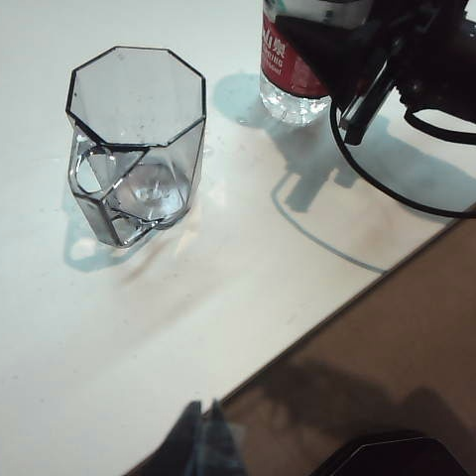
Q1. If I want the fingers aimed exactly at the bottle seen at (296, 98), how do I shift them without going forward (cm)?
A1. I'd say 4.3 cm to the right and 0.6 cm up.

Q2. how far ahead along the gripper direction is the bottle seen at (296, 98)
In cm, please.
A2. Something like 29.2 cm.

